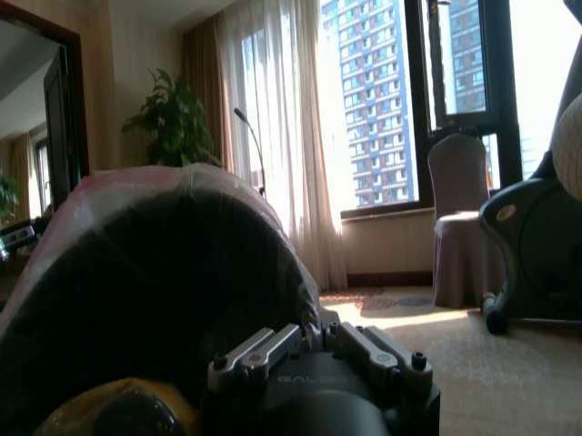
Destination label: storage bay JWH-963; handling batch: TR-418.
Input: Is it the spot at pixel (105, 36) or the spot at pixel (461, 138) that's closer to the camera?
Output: the spot at pixel (461, 138)
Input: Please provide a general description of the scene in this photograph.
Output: The photograph shows a carpeted room with a tall window, sheer curtains and a leafy plant, with high-rise buildings visible outside. A chair with a fabric cover stands near the window beside what appears to be exercise equipment. In the foreground, a black gripper is in front of a large dark object partly covered in translucent plastic.
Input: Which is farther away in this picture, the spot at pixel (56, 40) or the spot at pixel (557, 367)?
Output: the spot at pixel (56, 40)
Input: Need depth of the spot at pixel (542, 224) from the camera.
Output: about 137 centimeters
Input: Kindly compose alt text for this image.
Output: A black robotic gripper faces a dark, plastic-draped object in a sunlit room with a large window.
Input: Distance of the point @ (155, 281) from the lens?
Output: about 21 centimeters
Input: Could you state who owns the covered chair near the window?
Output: The photograph does not reveal its owner.
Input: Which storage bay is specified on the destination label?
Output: JWH-963
